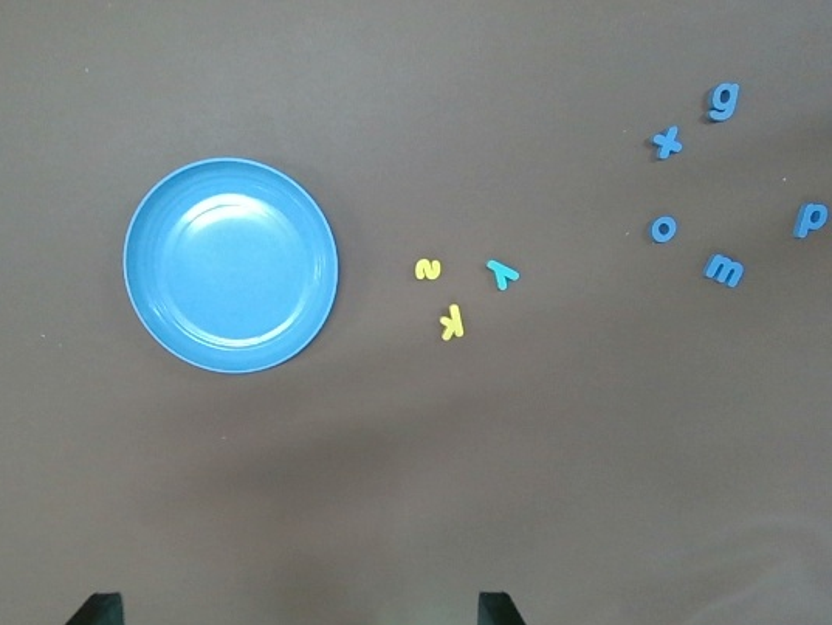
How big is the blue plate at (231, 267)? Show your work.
Actual size ≈ 19.7 cm
Edges: (230, 158), (230, 372)
Size in the image = 372 − 158 = 214 px
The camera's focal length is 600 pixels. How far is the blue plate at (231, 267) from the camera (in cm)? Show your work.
Depth = focal length × actual size ÷ size in the image = 600 × 19.7 ÷ 214 = 55.2 cm
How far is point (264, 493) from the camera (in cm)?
64.5
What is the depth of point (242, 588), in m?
0.67
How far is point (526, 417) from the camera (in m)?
0.64
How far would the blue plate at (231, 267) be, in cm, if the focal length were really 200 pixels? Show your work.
Depth = focal length × actual size ÷ size in the image = 200 × 19.7 ÷ 214 = 18.4 cm
